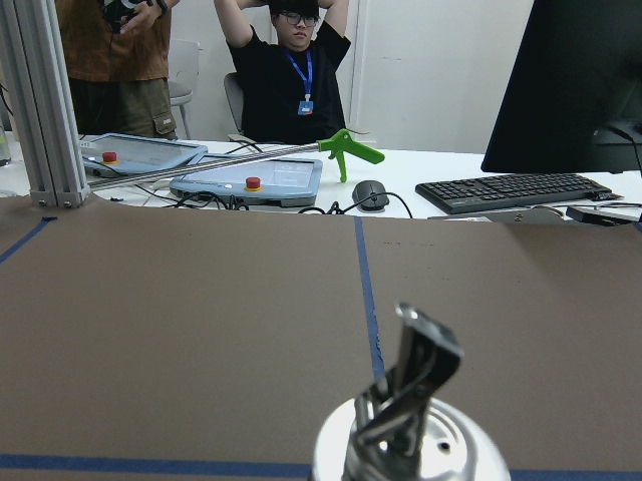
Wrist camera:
Operator: Find the keyboard and give the pixel. It may not be in the frame, in which case answer "absent".
Robot: x=512, y=187
Operator: Straight-line distance, the spot at pixel x=351, y=317 to the spot at pixel x=339, y=148 (centimetres)? Just the number.
Robot: 62.6
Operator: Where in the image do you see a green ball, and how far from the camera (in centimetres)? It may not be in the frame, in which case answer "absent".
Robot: absent
